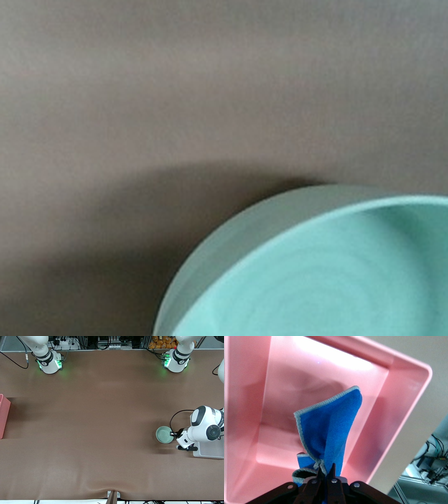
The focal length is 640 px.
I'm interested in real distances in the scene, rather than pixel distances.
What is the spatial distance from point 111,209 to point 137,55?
1.79 inches

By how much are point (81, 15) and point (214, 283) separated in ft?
0.262

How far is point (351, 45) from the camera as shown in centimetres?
18.8

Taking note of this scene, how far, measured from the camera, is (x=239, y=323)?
0.201 meters

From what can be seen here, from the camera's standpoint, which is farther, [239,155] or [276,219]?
[239,155]

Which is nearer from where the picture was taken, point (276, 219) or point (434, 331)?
point (276, 219)

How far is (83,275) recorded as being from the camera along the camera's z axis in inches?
7.50

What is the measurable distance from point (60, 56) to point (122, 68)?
17 mm

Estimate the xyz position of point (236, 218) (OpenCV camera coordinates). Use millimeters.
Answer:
(3, 15, 192)

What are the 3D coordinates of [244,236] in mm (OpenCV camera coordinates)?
(5, 18, 167)

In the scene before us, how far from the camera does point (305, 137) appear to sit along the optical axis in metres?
0.192

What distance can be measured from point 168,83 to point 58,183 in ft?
0.140

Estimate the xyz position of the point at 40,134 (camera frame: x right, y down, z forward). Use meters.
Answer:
(-0.052, -0.009, 0.177)

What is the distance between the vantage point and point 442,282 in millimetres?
201

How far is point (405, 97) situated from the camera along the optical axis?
19.5 centimetres

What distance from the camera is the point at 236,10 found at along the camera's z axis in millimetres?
179

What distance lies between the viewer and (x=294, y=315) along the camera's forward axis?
205 mm

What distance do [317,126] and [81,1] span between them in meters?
0.076

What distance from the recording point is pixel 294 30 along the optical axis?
183 mm

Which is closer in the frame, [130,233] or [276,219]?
[276,219]

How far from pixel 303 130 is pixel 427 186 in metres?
0.046
